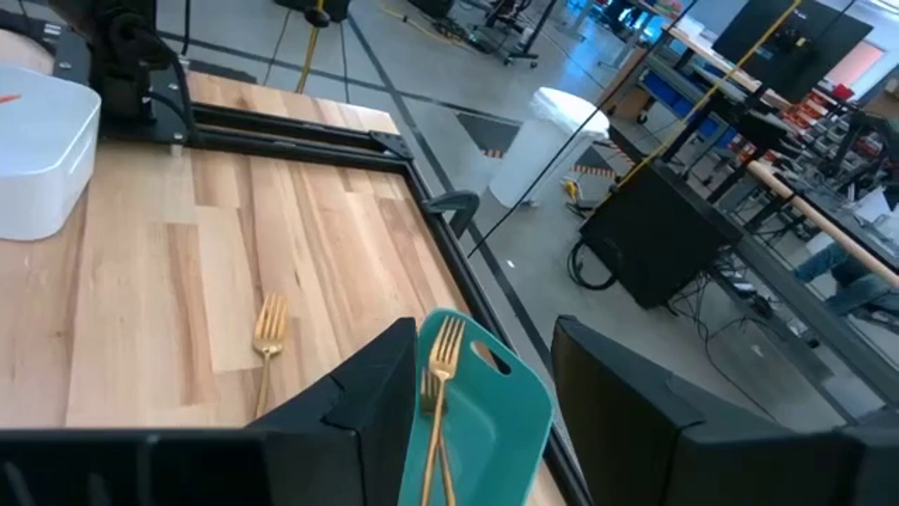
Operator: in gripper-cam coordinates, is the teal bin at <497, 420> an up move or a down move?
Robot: down
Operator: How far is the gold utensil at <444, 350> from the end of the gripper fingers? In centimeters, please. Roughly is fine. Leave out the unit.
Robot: 33
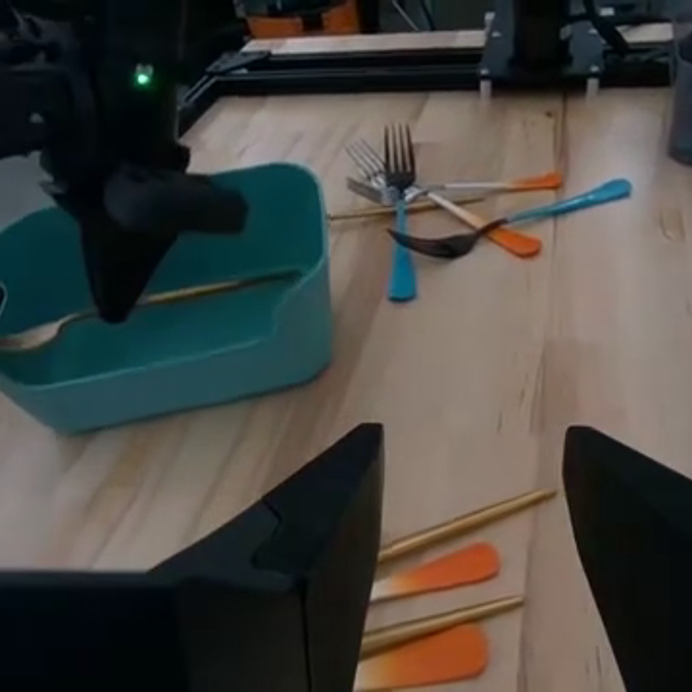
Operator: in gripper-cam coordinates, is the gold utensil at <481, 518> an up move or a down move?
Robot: down
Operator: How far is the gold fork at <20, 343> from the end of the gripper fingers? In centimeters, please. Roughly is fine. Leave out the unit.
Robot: 32
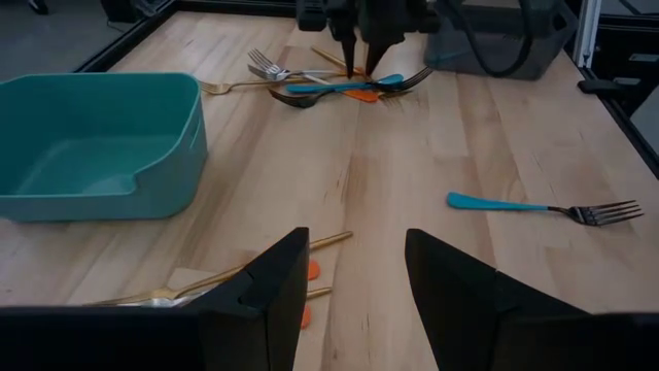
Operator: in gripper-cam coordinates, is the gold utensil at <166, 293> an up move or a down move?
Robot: down
